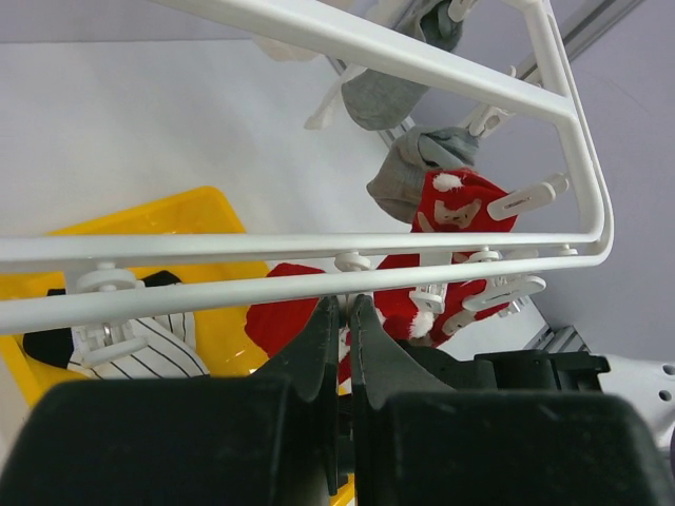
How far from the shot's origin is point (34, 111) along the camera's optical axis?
47.9 centimetres

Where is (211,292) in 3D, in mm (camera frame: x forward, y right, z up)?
(101, -32, -10)

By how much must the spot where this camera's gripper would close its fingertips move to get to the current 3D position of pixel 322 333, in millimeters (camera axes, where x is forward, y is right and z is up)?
(-44, -6, -1)

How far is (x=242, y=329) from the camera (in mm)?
491

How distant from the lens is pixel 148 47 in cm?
59.8

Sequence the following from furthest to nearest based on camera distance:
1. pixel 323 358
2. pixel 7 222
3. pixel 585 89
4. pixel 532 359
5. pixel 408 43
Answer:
pixel 585 89 → pixel 7 222 → pixel 532 359 → pixel 408 43 → pixel 323 358

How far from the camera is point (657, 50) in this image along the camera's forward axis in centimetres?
56.9

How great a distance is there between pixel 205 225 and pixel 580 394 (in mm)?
515

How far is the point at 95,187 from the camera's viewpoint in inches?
18.80

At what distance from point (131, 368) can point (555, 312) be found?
763mm

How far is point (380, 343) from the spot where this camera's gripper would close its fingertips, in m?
0.05

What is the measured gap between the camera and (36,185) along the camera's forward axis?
447 mm

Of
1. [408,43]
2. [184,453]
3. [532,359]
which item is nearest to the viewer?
[184,453]

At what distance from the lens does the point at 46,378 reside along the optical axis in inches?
14.69

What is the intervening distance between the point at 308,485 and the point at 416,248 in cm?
10.3

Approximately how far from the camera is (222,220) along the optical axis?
490 mm

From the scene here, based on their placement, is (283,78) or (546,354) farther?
(283,78)

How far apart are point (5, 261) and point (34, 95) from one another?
54.1cm

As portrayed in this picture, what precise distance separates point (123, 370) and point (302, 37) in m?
0.37

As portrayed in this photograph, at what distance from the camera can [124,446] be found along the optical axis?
0.102 feet

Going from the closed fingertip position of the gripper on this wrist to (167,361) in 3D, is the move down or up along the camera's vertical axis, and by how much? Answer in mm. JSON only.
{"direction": "down", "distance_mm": 87}

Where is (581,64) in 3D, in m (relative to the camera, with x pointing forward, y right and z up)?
(0.636, 0.373, 0.295)

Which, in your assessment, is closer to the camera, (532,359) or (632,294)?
(532,359)

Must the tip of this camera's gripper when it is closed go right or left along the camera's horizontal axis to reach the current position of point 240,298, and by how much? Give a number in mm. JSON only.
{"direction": "left", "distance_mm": 27}

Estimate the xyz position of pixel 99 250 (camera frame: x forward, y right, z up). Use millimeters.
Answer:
(90, -54, 1)

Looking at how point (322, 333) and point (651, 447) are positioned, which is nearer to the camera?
point (651, 447)

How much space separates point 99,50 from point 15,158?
20.8 centimetres
